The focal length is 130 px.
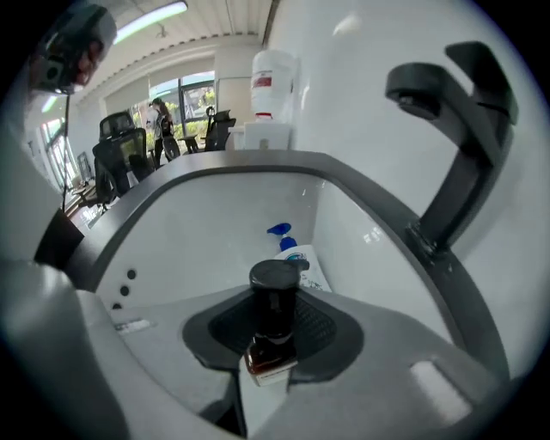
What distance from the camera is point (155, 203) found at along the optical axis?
0.163m

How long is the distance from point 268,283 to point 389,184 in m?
0.275

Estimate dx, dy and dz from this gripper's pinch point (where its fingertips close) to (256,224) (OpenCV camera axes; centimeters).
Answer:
(-2.8, -4.7, 13.6)

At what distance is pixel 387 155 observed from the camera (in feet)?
0.622

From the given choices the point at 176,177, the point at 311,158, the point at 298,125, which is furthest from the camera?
the point at 298,125

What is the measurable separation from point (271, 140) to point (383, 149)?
70.7 cm

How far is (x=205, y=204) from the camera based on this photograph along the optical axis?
21.8 centimetres

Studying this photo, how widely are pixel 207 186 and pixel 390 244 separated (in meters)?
0.287

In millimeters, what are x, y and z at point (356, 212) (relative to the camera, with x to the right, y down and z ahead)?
(115, -13, 166)

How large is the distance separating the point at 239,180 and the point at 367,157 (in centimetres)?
28.6

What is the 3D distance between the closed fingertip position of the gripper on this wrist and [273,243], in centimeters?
13.9

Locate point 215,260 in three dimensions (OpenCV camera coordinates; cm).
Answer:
(-10.7, 7.0, 21.5)

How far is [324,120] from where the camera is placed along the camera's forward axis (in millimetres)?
380

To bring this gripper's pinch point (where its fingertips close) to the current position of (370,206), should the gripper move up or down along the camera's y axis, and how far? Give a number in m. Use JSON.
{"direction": "up", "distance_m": 0.073}

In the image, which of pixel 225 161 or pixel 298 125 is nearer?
pixel 225 161

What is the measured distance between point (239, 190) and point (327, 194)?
16.5cm

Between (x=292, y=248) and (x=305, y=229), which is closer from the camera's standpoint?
(x=292, y=248)

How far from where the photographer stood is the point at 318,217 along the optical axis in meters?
0.244

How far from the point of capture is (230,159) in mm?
269

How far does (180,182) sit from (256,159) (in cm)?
16.3

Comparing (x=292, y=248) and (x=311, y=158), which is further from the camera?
(x=311, y=158)

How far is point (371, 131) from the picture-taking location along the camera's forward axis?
210 millimetres

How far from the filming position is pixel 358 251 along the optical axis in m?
0.154

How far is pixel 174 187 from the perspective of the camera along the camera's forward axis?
19.2 cm

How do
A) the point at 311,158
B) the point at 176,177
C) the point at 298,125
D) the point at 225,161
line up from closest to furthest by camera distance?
the point at 176,177 → the point at 225,161 → the point at 311,158 → the point at 298,125

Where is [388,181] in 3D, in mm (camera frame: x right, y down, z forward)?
(220, -78, 199)

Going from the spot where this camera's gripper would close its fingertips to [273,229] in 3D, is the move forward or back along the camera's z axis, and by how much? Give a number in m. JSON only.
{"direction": "forward", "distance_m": 0.137}
